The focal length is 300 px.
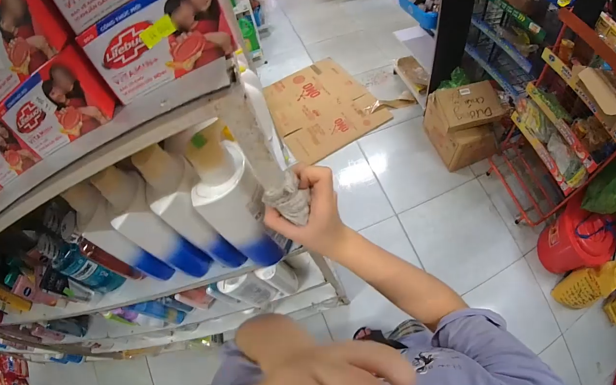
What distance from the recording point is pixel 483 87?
1.18 m

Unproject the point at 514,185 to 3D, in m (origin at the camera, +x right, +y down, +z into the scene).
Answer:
(1.070, -0.009, 1.283)

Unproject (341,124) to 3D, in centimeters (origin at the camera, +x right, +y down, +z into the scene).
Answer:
(18.9, -39.0, 167.4)

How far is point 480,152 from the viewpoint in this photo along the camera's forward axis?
1283 millimetres

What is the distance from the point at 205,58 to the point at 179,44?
2.0 cm

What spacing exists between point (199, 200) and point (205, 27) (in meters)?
0.17

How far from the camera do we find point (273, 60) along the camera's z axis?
2025mm

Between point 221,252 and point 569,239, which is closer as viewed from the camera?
point 221,252

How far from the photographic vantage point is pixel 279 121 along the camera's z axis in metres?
1.74

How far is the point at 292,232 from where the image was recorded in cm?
29.2

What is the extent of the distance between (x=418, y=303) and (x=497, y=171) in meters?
1.35

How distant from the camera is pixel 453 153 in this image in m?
1.31

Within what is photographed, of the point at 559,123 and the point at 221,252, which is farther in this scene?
the point at 559,123

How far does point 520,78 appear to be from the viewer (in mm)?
1249

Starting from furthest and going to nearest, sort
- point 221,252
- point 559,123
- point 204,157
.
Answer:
point 559,123 > point 221,252 > point 204,157

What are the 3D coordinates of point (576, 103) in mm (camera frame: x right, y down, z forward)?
(1439, -439, 1055)

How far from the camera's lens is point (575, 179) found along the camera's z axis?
2.649 ft

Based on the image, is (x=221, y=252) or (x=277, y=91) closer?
(x=221, y=252)

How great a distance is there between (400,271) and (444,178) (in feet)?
4.19

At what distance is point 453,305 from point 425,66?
1542 mm

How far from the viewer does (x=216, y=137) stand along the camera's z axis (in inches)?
9.63

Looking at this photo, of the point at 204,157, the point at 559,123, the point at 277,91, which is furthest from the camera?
the point at 277,91

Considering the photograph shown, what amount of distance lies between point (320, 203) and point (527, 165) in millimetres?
1542
